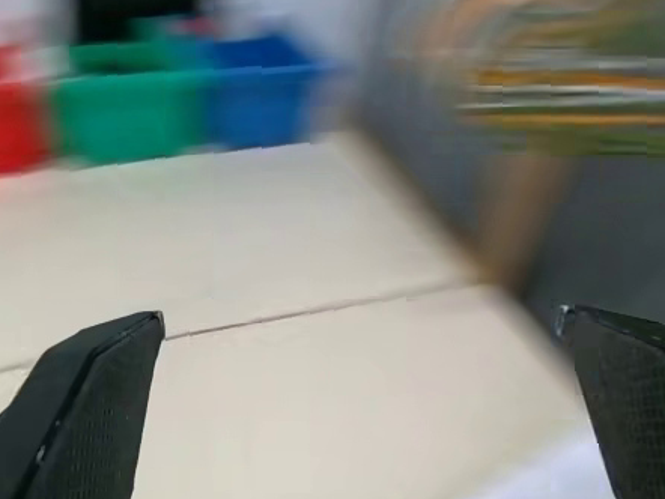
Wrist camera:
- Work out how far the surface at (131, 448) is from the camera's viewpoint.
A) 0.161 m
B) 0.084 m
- B)
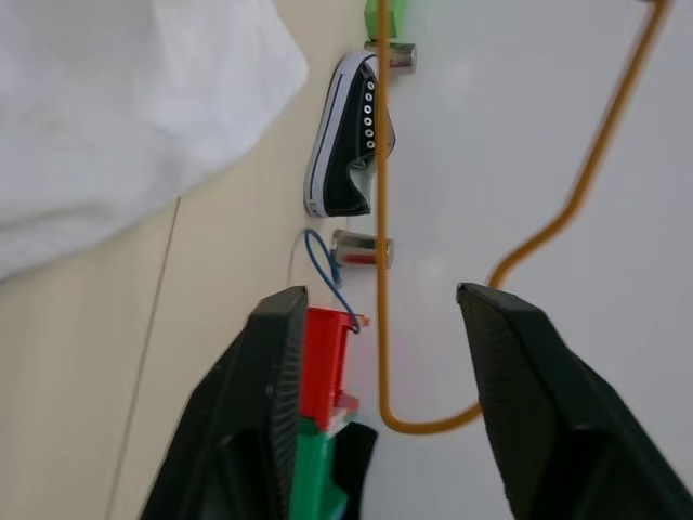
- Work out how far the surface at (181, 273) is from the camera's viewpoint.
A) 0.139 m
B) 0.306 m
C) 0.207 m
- B)
